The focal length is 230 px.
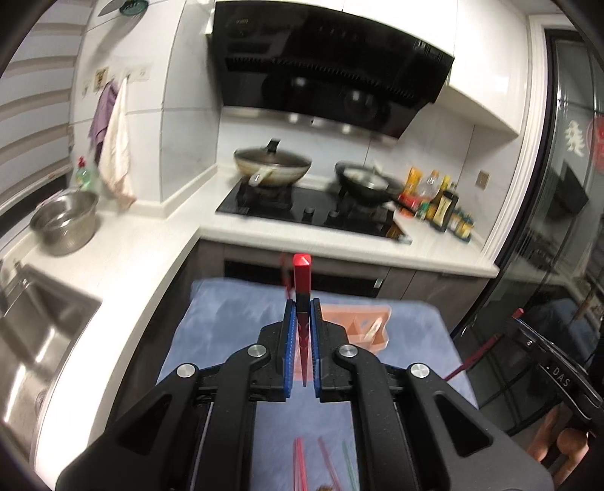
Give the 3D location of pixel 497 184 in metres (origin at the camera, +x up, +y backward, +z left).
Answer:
(0.317, -0.857, -1.014)

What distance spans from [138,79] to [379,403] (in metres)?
0.827

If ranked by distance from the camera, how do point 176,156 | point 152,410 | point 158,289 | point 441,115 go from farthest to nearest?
point 441,115 → point 176,156 → point 158,289 → point 152,410

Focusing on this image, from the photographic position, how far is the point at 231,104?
91.5 centimetres

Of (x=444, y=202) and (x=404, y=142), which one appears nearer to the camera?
(x=444, y=202)

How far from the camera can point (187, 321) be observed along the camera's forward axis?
446 millimetres

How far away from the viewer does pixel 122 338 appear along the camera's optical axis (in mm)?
302

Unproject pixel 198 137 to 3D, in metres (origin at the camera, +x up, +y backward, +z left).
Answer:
(0.446, -0.821, 0.433)

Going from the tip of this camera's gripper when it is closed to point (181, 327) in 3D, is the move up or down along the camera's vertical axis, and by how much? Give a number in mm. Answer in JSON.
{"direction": "down", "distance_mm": 143}

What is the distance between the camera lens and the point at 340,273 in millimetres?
807

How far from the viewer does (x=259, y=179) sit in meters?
0.618

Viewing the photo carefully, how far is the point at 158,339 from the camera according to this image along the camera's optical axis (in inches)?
18.28

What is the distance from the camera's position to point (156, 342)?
0.450 metres

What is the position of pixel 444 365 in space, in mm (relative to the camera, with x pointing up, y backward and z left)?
(-303, -446, -356)

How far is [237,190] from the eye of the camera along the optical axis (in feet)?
3.138

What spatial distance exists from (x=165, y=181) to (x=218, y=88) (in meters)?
0.573

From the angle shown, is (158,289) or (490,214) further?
(490,214)

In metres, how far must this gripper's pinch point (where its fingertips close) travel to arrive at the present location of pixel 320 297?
0.485

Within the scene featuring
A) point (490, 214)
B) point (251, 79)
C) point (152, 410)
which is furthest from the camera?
point (490, 214)

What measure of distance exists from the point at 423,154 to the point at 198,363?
138.5 cm

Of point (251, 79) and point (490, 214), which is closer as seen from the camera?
point (251, 79)

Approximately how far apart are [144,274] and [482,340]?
58.23 inches

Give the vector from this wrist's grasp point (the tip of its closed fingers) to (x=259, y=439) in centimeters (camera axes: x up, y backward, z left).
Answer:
(-28.4, -14.6, 7.0)

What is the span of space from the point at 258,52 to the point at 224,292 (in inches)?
31.80

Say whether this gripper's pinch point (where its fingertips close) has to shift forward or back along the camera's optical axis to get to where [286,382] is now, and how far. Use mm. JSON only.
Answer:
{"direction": "back", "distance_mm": 68}

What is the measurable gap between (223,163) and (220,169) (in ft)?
0.119

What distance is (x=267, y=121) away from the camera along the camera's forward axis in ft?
3.406
